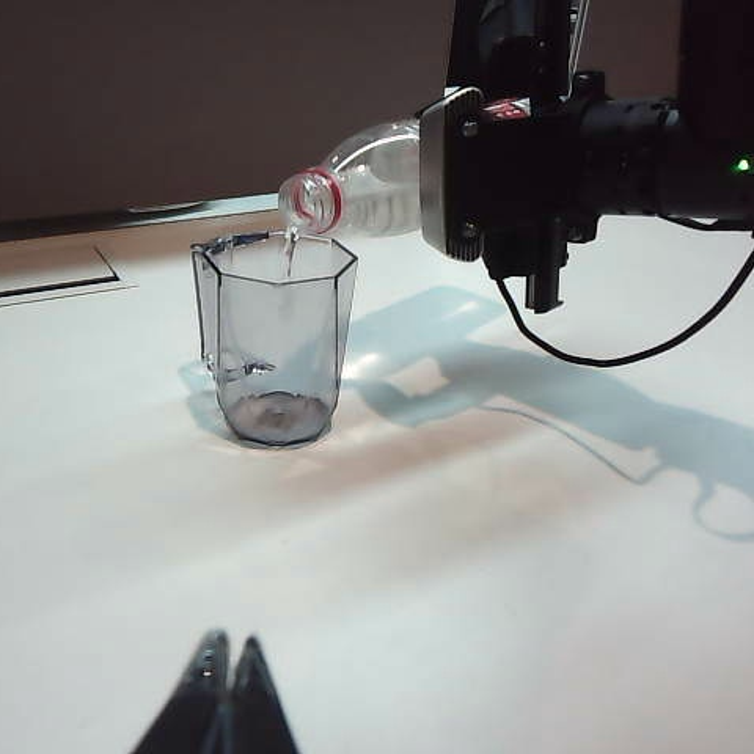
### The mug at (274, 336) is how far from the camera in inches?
14.4 in

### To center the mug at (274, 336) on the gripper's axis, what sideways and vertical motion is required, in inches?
0.3 in left; 3.1 in down

